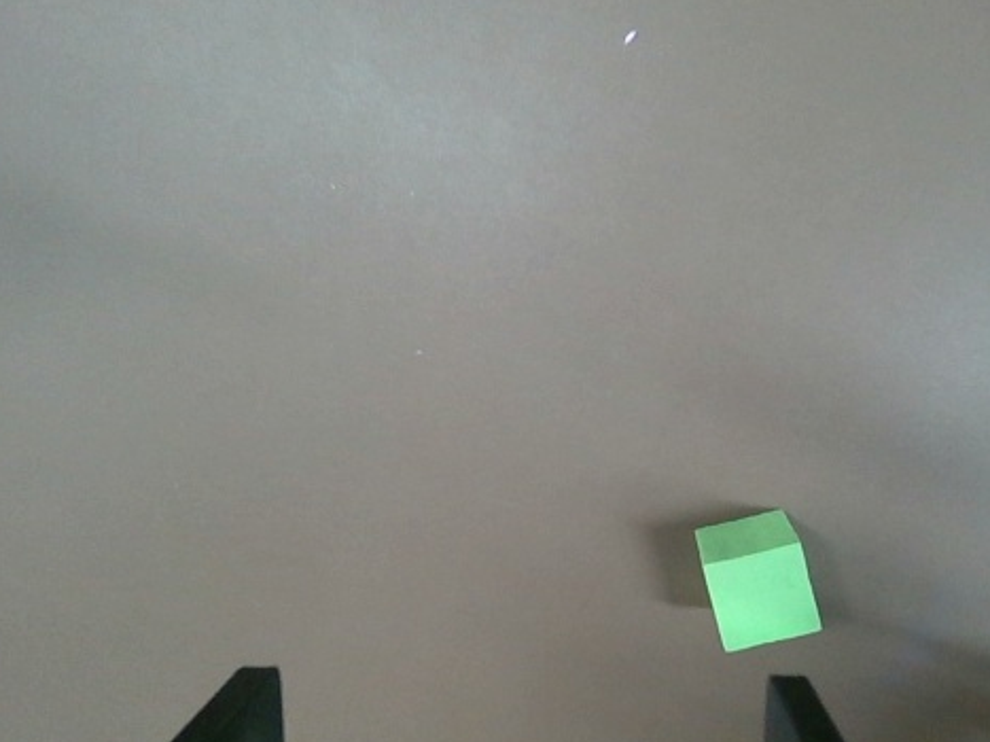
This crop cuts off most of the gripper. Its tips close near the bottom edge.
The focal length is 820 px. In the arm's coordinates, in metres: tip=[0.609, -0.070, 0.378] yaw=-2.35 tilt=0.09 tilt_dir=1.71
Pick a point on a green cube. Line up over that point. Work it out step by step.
Green cube: pixel (755, 573)
Going straight down, the gripper lands at: (592, 410)
Offset right in the image: about 0.098 m
Offset up in the image: about -0.091 m
Image right, in the arm's axes = (cos(yaw), sin(yaw)) = (cos(-2.35), sin(-2.35)) = (-0.703, -0.711)
Image up, in the arm's axes = (-sin(yaw), cos(yaw)) = (0.711, -0.703)
Move = offset right * image right + offset up * image up = 0.098 * (-0.703, -0.711) + (-0.091) * (0.711, -0.703) = (-0.134, -0.006) m
Target = tip + move = (0.609, -0.070) + (-0.134, -0.006) = (0.475, -0.076) m
Distance to move = sqrt((-0.134)^2 + (-0.006)^2) = 0.134 m
Lined up before the move (within 0.02 m)? 0.134 >= 0.02, so no
